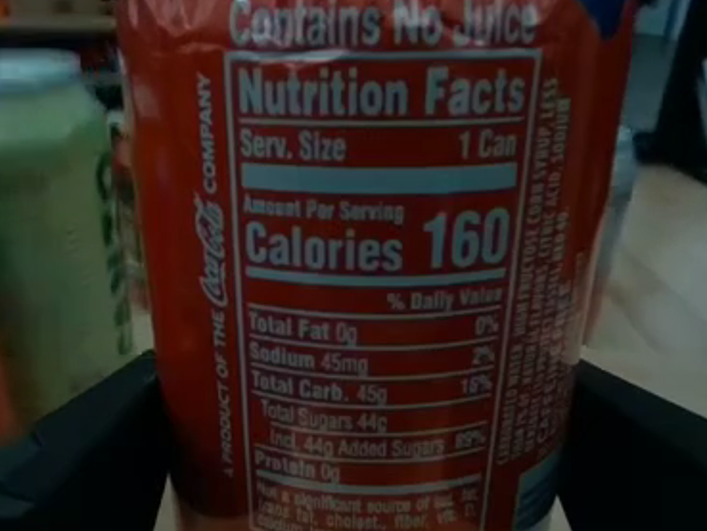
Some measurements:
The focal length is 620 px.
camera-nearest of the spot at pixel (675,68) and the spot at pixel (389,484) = the spot at pixel (389,484)
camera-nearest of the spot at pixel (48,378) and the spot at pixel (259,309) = the spot at pixel (259,309)
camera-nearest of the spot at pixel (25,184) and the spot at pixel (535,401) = the spot at pixel (535,401)
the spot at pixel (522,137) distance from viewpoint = 6.2 cm
